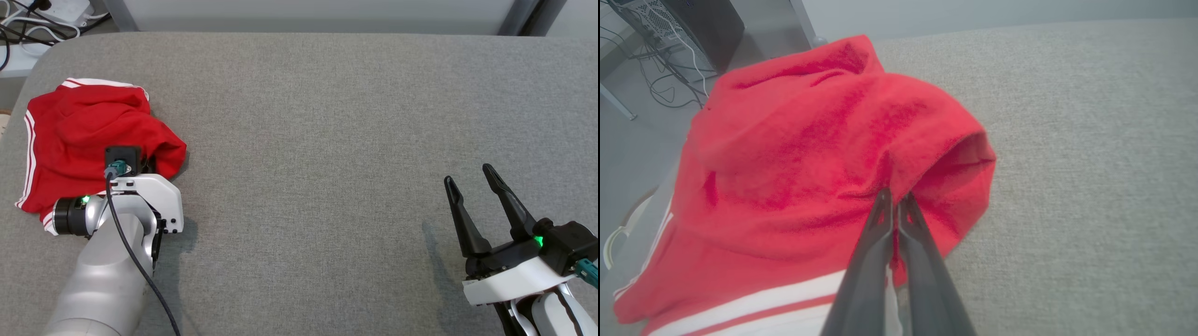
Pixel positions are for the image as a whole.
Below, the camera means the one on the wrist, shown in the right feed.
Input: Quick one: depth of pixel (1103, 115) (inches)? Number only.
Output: 5.4
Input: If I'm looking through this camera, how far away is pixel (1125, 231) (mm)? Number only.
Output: 103
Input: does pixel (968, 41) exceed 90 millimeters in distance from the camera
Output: Yes
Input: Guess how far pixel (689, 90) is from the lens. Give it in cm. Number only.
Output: 98.8
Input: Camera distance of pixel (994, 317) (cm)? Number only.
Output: 9.6
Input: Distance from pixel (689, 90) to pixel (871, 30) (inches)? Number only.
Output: 38.6
